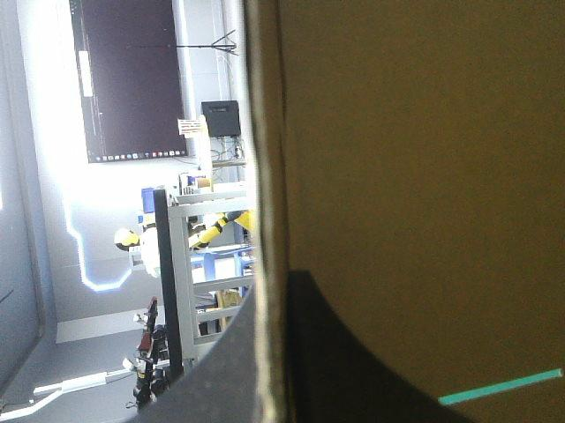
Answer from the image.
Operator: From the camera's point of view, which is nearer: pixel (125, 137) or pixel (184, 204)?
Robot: pixel (184, 204)
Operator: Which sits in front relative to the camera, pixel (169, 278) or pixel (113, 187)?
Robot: pixel (169, 278)
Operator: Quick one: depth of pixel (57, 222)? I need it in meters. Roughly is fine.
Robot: about 6.4 meters
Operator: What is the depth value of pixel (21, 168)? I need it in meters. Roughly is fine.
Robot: about 6.1 meters
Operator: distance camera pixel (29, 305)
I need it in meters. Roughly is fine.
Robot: about 5.9 meters
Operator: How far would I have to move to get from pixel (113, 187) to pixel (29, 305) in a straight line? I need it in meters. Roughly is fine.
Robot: about 1.9 meters
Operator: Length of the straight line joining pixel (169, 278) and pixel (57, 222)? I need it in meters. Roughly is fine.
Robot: about 5.4 meters
